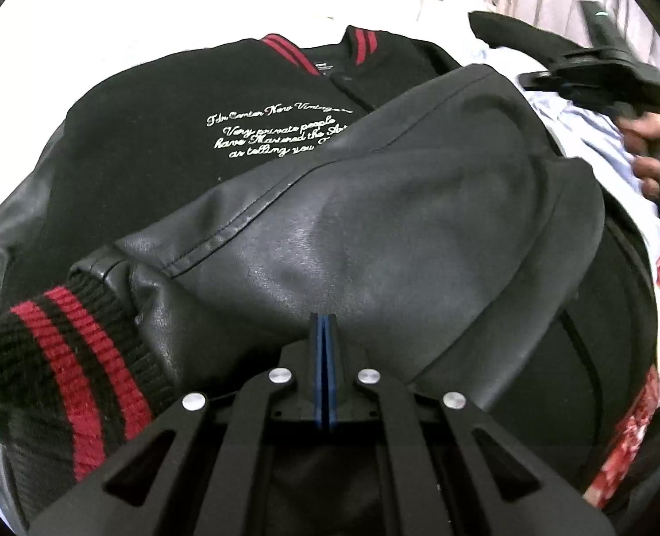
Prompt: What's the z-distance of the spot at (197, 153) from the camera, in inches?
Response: 6.2

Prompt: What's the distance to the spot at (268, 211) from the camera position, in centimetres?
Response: 12.9

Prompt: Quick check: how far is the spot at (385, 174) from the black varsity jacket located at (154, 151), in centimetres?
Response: 14.8

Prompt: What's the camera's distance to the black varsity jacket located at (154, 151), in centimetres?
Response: 14.0

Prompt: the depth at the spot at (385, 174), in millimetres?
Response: 142

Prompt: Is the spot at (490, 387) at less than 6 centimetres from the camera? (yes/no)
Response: No.

